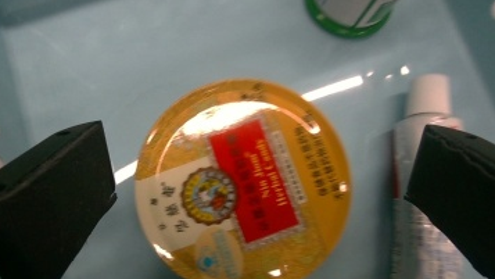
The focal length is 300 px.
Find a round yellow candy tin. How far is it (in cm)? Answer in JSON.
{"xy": [243, 175], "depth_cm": 9.7}
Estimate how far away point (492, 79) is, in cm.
12.6
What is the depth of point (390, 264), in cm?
11.9
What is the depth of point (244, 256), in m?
0.094
